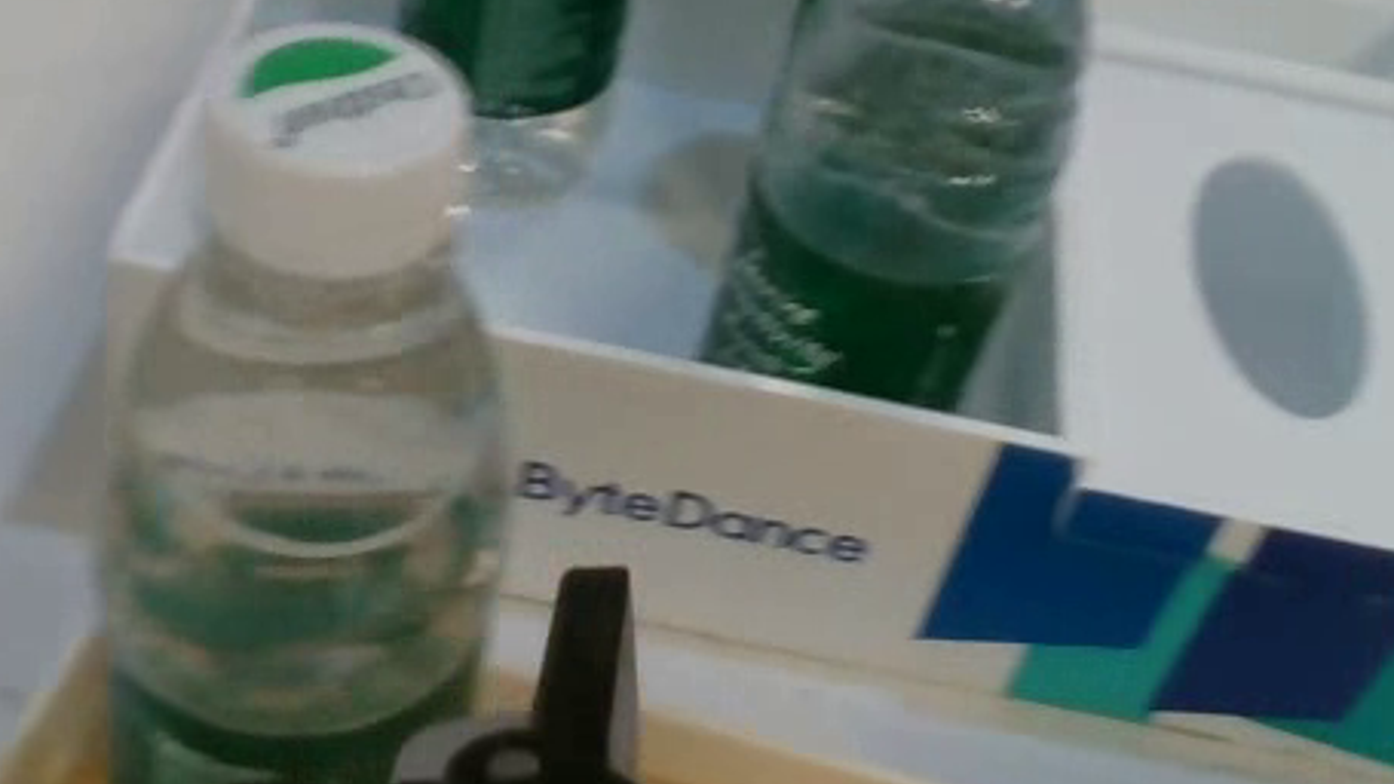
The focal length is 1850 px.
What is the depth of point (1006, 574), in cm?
39.1
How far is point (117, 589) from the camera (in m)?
0.263
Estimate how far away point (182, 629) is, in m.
0.259
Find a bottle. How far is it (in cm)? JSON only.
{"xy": [310, 448], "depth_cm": 24.0}
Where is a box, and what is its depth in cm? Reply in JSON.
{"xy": [1202, 506], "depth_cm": 37.0}
